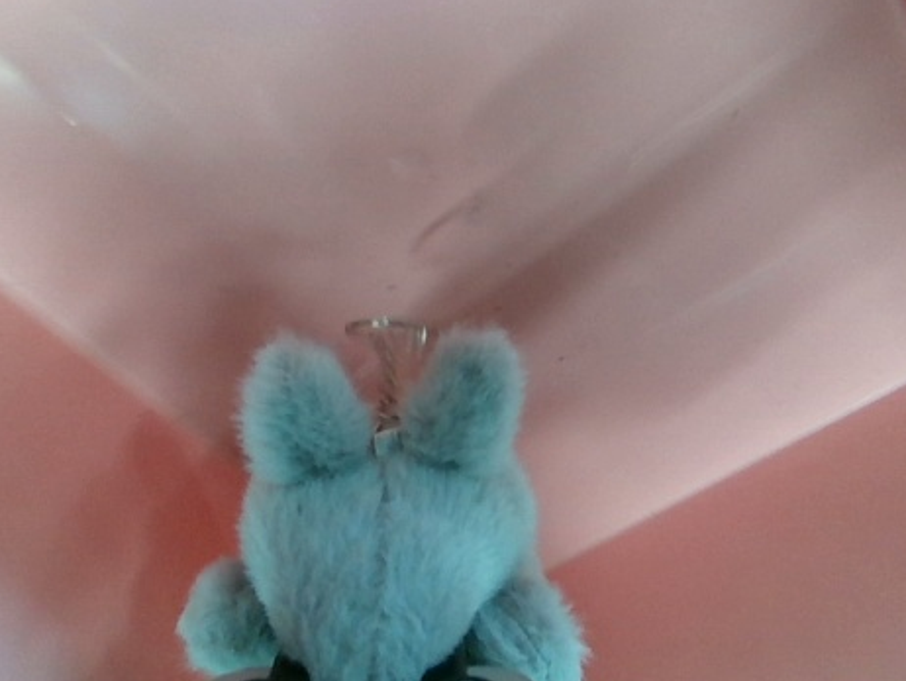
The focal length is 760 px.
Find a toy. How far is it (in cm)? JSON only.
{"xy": [391, 538], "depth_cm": 14.7}
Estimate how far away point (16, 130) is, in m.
0.18
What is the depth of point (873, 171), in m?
0.20
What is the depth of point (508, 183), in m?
0.20
